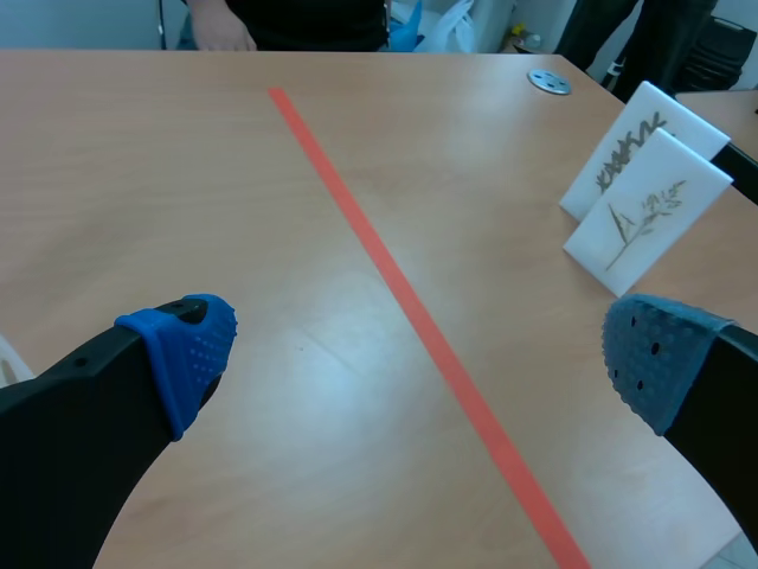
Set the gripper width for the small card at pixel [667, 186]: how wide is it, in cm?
7.4
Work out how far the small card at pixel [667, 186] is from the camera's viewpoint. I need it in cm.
38.9
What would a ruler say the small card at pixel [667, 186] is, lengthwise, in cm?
13.8
